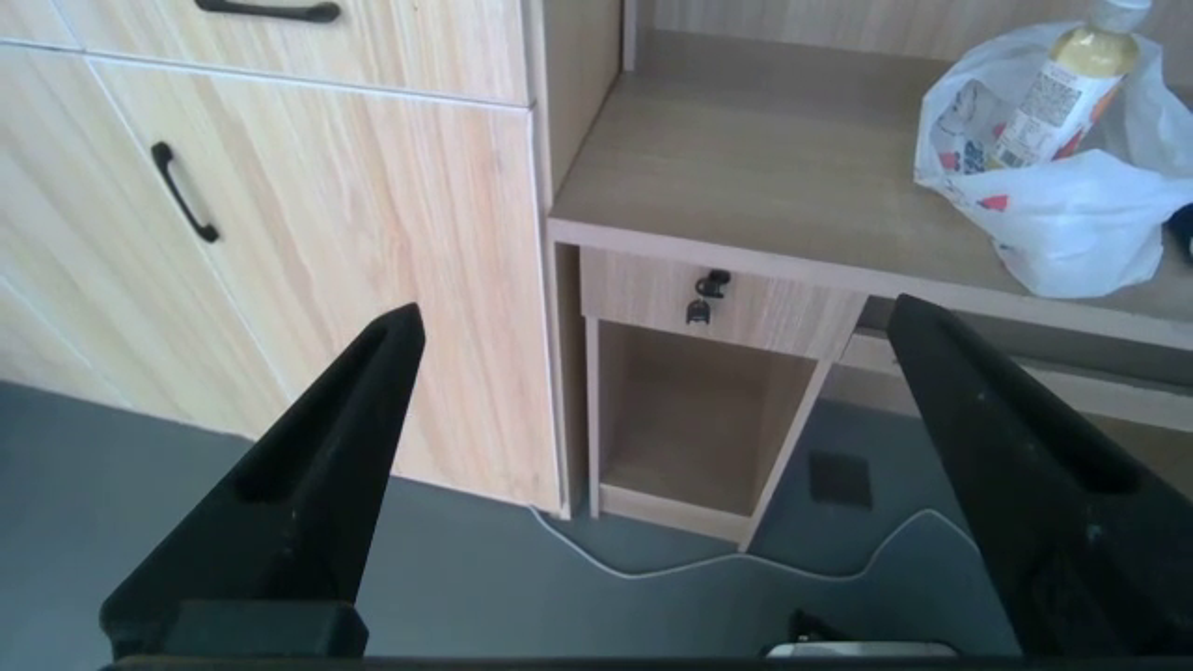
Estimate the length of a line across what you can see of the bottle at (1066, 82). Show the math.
True size ≈ 6.1 cm
Edge pixels: (1044, 67), (1104, 108)
Size in the image = sqrt((1104 - 1044)^2 + (108 - 67)^2) = 73 px
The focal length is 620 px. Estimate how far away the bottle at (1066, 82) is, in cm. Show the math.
Depth = focal length * true size / size in the image = 620 * 6.1 / 73 = 51.8 cm
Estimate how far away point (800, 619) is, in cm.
89.0
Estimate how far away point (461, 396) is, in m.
0.768
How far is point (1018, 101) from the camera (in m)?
0.615
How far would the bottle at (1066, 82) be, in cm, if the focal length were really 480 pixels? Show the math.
Depth = focal length * true size / size in the image = 480 * 6.1 / 73 = 40.1 cm
